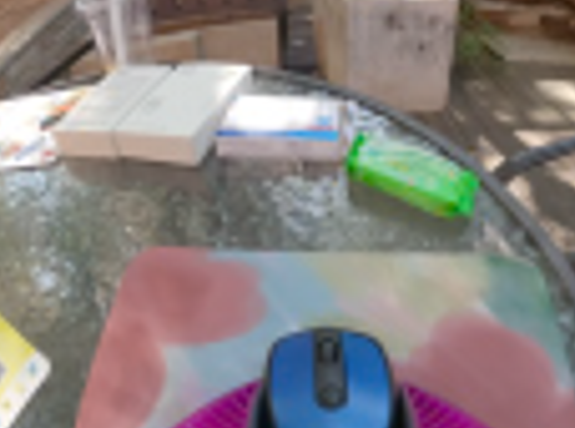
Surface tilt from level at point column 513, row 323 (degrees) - 1 degree
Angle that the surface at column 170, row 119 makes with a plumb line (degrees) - 88 degrees
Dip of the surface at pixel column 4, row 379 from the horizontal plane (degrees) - 0 degrees
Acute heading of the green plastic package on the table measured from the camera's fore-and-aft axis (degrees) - 48 degrees
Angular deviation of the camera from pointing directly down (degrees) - 46 degrees
